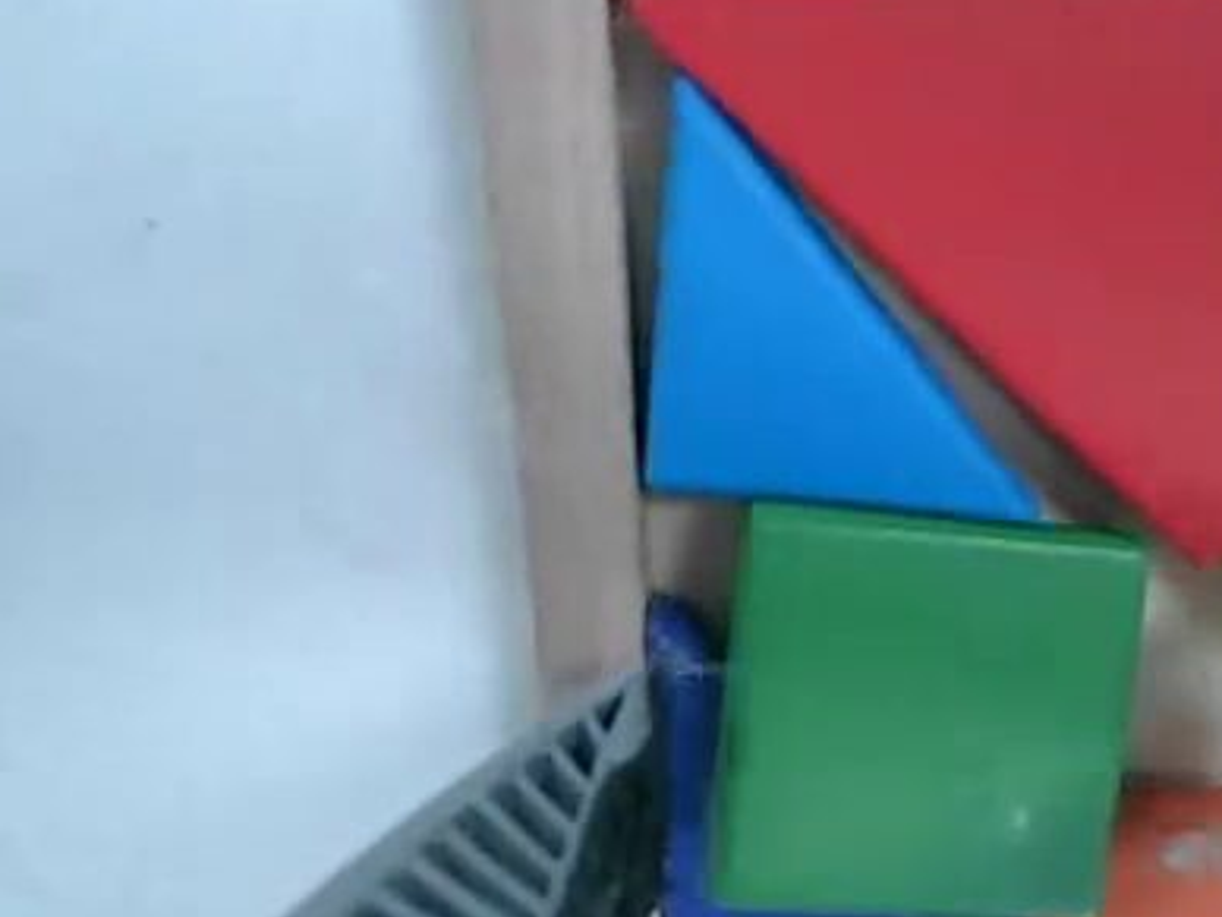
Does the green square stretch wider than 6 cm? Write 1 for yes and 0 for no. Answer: 0
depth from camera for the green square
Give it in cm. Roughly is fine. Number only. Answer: 12
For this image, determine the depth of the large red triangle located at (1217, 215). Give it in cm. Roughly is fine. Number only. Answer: 12
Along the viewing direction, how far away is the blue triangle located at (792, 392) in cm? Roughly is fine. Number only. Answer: 12
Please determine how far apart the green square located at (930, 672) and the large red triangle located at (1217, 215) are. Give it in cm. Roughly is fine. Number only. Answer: 4
